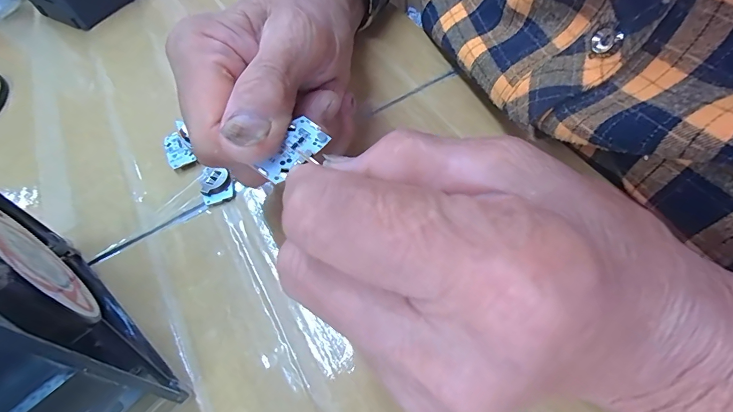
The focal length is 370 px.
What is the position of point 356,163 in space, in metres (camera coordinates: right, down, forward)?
(-0.003, -0.014, 0.118)

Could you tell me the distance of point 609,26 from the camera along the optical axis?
0.16 m

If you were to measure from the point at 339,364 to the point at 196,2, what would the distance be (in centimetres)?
35.9

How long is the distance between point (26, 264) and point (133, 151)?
140 mm

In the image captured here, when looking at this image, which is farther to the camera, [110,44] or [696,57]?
[110,44]

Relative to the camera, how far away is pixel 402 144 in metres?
0.11

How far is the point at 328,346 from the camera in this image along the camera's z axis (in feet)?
0.55

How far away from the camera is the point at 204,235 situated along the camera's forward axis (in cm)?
20.5

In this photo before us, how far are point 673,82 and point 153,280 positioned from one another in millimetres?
259

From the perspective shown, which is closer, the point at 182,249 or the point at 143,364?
the point at 143,364

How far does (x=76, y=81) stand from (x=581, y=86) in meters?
0.35

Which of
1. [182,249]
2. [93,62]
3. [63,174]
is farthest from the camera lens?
[93,62]

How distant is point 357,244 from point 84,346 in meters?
0.13

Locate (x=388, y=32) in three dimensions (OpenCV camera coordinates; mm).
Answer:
(17, -137, 290)

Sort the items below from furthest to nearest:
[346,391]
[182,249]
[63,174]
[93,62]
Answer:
[93,62] > [63,174] > [182,249] > [346,391]

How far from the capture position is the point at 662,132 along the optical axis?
0.14 m

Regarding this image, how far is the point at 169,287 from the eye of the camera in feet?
0.62

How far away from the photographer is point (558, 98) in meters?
0.18

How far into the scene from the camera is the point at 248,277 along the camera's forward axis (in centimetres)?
18.9

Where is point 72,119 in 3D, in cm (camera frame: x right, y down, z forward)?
(-21.0, -6.2, 26.3)

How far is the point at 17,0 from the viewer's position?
1.127 feet

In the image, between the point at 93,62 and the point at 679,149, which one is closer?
the point at 679,149

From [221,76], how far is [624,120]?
164 mm
